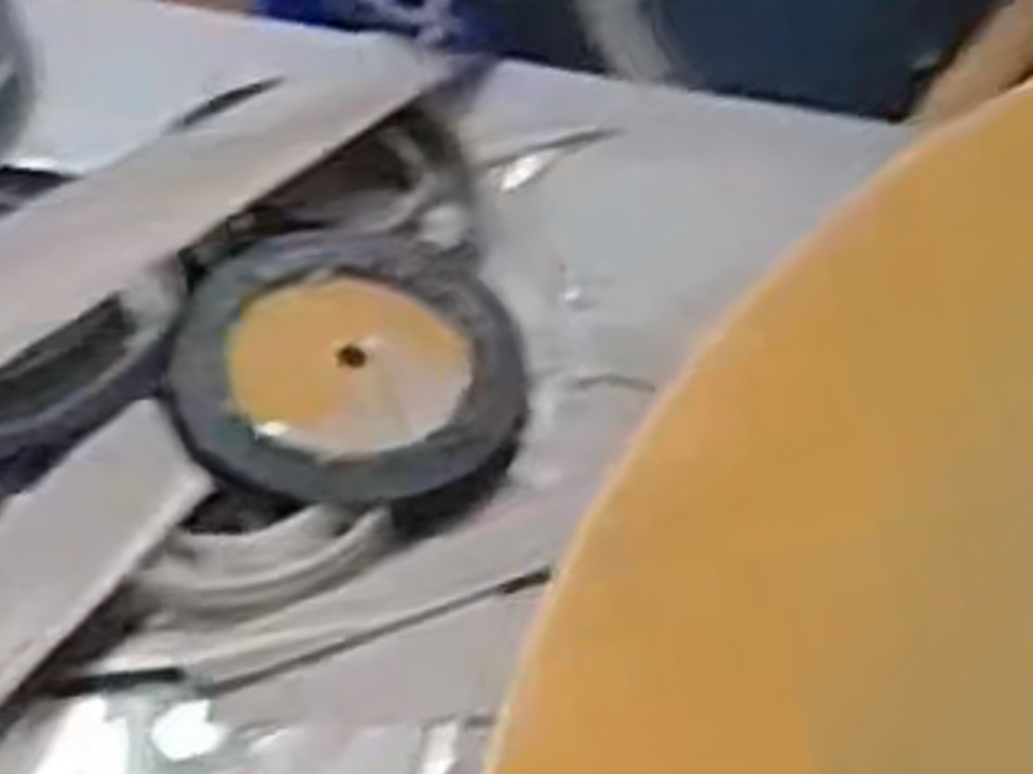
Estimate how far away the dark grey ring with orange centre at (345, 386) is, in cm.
72.0
